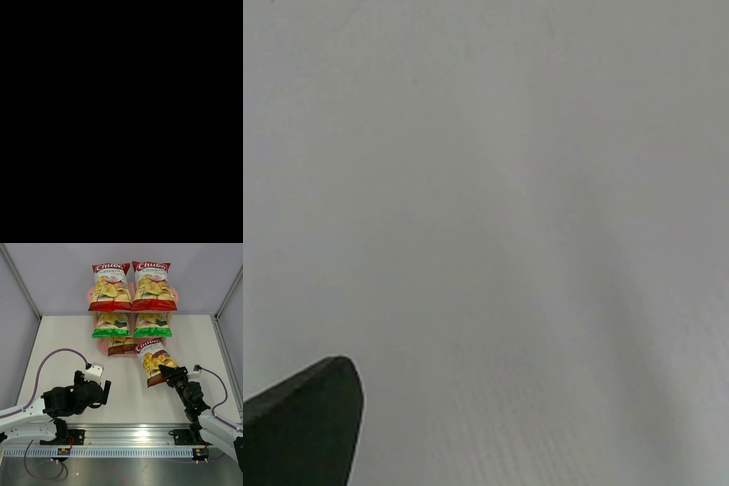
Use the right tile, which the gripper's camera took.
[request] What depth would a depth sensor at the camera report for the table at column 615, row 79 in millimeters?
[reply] 351 millimetres or so.
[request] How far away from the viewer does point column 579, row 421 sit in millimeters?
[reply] It's roughly 329 millimetres from the lens.
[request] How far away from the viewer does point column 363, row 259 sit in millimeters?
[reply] It's about 359 millimetres away.
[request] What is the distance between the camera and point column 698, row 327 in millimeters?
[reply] Roughly 326 millimetres.
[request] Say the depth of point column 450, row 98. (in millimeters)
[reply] 365 millimetres or so.
